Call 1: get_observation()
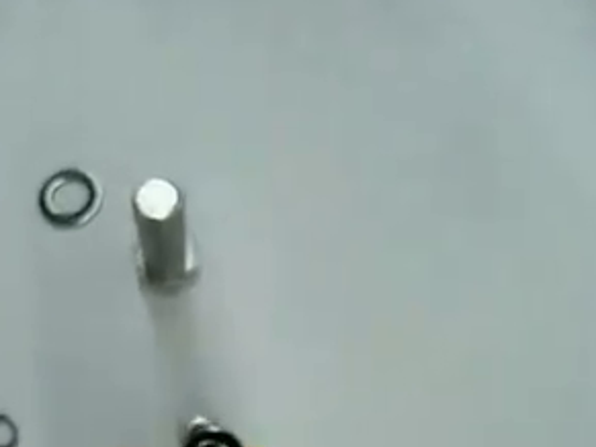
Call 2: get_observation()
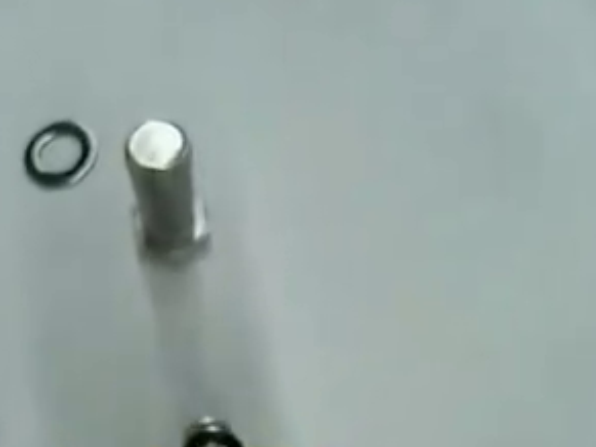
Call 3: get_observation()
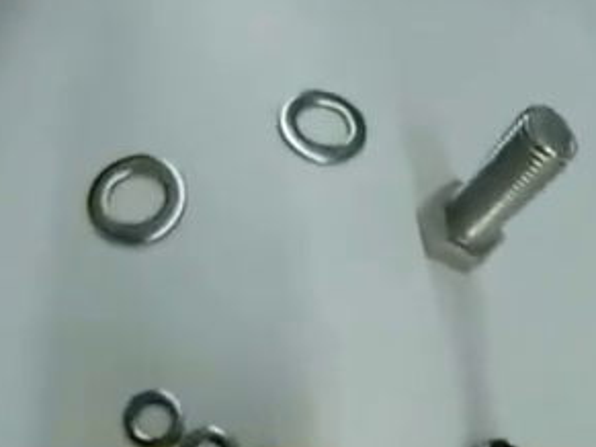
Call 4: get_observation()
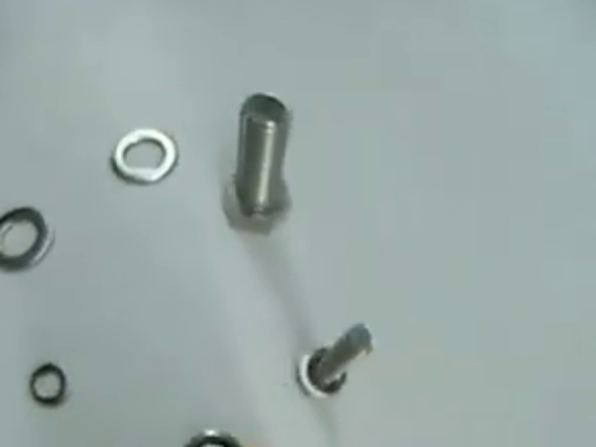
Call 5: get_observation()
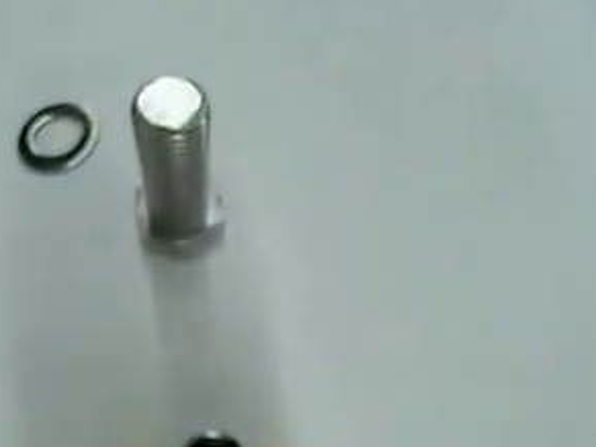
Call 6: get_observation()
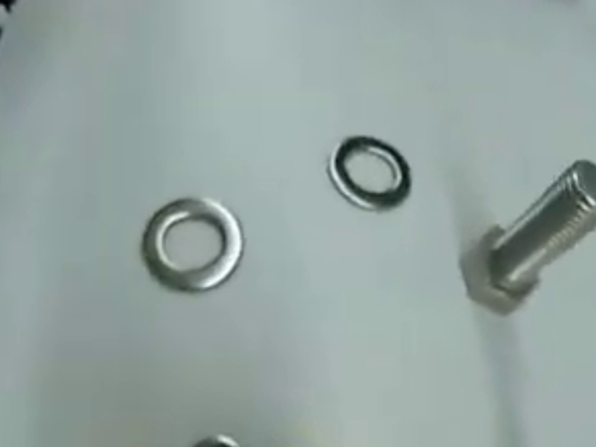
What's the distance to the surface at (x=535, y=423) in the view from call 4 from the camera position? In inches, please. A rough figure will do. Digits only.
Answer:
7
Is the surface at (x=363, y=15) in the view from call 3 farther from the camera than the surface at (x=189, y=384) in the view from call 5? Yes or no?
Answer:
yes
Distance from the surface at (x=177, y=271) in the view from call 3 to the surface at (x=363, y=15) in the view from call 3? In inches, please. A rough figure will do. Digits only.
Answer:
7
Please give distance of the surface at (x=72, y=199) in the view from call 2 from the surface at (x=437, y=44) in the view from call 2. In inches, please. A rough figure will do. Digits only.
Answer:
9
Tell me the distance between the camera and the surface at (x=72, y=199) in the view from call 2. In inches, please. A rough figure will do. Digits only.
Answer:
7
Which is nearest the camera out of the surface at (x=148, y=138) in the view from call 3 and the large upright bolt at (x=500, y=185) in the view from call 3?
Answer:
large upright bolt at (x=500, y=185) in the view from call 3
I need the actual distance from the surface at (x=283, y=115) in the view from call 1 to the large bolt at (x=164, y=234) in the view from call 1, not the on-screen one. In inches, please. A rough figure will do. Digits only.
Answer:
5
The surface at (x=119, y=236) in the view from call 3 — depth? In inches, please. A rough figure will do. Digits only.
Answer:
6
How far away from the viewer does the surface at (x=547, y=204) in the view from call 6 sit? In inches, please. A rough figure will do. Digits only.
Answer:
5
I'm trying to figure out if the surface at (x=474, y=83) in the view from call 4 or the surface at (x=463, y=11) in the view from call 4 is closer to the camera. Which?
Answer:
surface at (x=474, y=83) in the view from call 4
